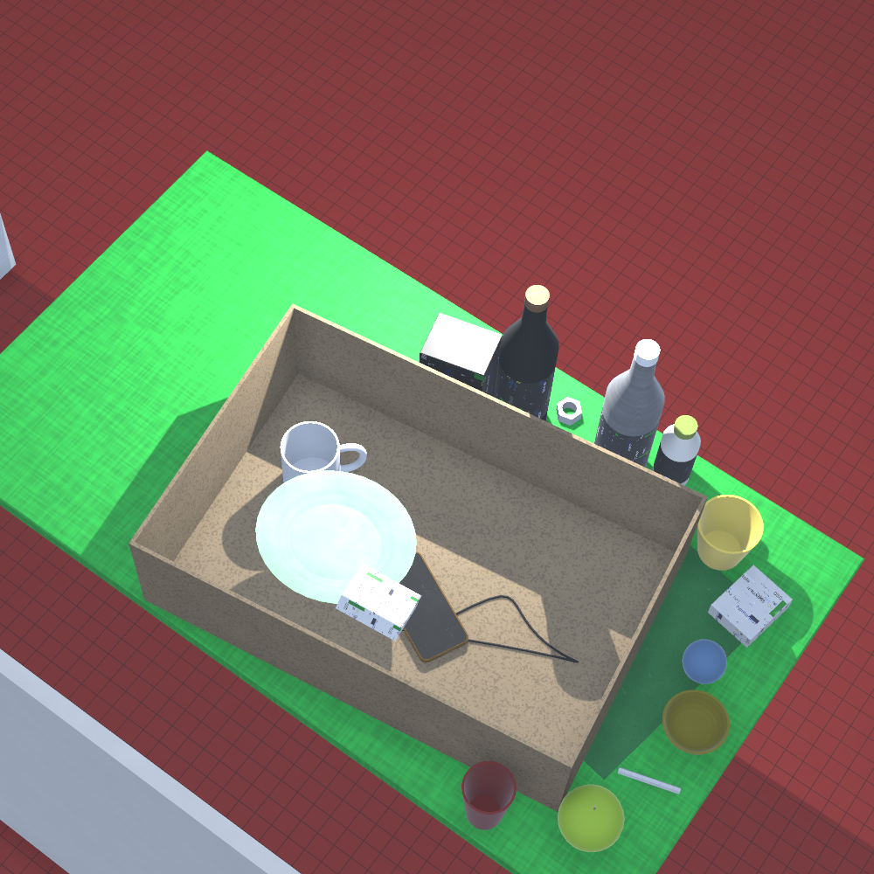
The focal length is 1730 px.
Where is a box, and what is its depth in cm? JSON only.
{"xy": [750, 606], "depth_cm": 226.0}
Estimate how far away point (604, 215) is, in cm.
348.6
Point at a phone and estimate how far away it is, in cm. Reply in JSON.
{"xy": [431, 615], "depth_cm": 225.2}
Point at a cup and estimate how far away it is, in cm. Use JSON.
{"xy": [488, 794], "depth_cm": 214.5}
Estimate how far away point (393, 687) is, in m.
2.069
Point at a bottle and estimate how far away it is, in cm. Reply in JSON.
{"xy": [528, 357], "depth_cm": 222.8}
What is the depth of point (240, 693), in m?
2.965
